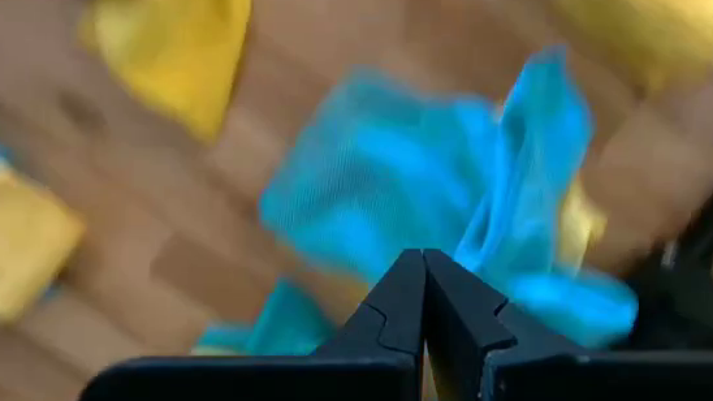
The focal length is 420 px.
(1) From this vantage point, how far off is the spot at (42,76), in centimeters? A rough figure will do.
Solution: The spot at (42,76) has a depth from the camera of 30 cm.
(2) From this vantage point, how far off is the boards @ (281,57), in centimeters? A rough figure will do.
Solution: The boards @ (281,57) has a depth from the camera of 30 cm.
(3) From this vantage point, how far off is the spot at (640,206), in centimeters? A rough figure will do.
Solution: The spot at (640,206) has a depth from the camera of 30 cm.
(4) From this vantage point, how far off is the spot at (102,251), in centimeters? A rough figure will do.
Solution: The spot at (102,251) has a depth from the camera of 32 cm.
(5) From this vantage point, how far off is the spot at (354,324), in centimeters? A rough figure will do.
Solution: The spot at (354,324) has a depth from the camera of 7 cm.
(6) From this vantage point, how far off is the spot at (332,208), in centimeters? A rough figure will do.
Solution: The spot at (332,208) has a depth from the camera of 27 cm.
